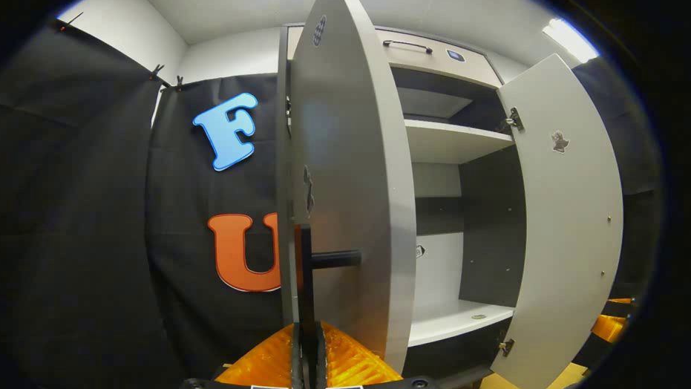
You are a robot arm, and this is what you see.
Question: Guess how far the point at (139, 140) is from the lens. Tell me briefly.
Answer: Looks like 0.570 m.

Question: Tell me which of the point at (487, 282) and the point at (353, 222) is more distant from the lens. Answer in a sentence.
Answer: I'd go with the point at (487, 282).

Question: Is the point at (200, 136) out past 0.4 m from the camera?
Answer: Yes.

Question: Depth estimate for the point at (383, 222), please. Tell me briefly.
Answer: 0.114 m.

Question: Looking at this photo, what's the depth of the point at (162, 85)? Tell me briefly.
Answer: Looks like 0.695 m.

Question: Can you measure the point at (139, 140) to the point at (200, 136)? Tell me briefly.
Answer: Roughly 0.238 m.

